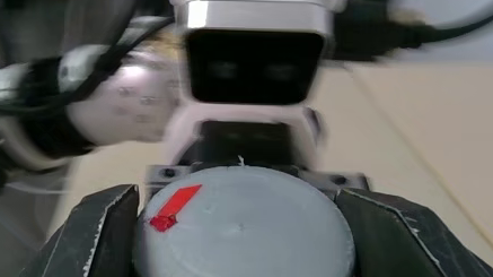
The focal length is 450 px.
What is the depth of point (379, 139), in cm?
52.6
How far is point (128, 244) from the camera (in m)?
0.091
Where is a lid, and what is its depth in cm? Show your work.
Location: (241, 254)
Endpoints: (134, 261), (353, 261)
Apparent span = 353 − 134 = 219 px
True span ≈ 4.2 cm
Depth = focal length × true span ÷ apparent span = 450 × 4.2 ÷ 219 = 8.6 cm
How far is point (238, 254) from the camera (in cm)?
8.7
